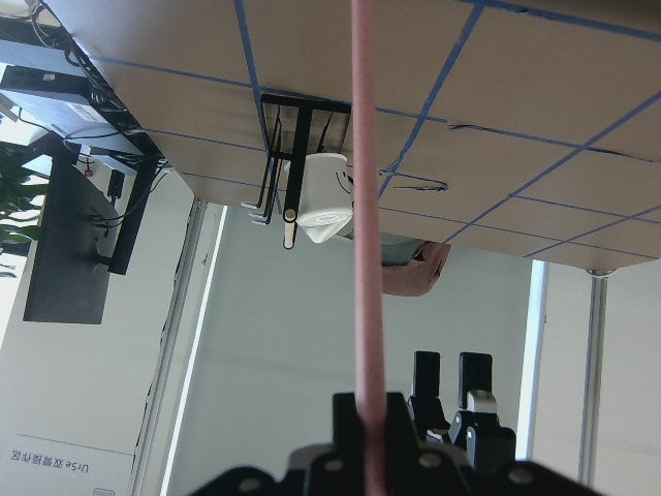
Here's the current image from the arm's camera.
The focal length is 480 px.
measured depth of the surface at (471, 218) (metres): 1.12
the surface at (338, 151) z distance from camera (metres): 0.85
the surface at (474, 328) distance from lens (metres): 2.45
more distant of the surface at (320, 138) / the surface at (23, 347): surface at (23, 347)
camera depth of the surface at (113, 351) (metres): 2.35
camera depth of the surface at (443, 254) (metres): 2.14
